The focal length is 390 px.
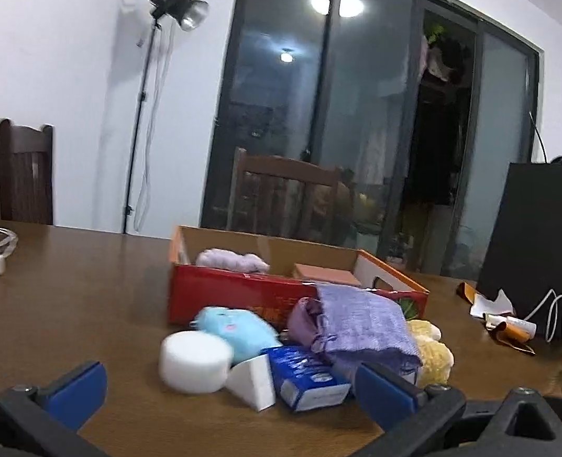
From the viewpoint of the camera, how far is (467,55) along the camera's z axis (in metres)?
2.423

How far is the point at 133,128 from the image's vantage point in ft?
6.247

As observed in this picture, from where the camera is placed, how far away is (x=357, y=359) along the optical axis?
0.297 meters

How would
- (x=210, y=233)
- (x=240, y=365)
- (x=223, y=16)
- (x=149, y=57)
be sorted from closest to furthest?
(x=240, y=365), (x=210, y=233), (x=149, y=57), (x=223, y=16)

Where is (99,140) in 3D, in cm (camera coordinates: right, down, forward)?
(-92.7, -48.2, 186.0)

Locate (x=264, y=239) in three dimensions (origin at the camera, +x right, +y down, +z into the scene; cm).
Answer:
(-2.7, 1.8, 65.0)

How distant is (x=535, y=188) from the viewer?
697mm

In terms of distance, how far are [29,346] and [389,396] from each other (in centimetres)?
32.9

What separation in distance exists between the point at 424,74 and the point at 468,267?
140.4cm

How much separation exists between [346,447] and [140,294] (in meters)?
0.329

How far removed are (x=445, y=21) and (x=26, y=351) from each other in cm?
297.3

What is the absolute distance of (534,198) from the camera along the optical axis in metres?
0.696

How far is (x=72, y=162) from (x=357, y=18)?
1.849 meters

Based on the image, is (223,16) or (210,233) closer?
(210,233)

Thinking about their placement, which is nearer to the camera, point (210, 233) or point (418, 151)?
point (210, 233)

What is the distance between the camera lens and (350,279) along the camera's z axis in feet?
2.041

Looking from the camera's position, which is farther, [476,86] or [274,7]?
[476,86]

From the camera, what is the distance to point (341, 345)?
0.980ft

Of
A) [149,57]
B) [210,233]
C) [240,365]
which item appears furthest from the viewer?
[149,57]

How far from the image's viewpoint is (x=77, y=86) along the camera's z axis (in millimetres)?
1365

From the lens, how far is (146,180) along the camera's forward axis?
195.7 cm

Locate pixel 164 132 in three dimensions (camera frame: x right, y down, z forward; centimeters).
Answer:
(-59.1, -51.0, 194.0)

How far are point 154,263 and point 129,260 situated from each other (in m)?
0.042
